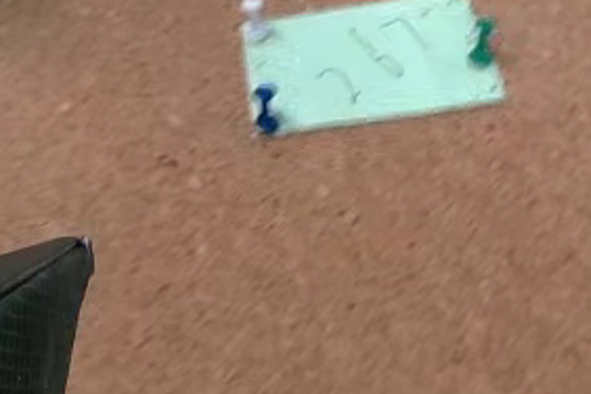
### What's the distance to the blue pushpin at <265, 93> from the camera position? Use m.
0.244 m.

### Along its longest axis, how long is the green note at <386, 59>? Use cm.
7.1 cm.

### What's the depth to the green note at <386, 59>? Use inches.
10.0 in.

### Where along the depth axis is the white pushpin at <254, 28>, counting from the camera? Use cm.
26.4 cm.

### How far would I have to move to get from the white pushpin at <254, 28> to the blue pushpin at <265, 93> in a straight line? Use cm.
3.1 cm.

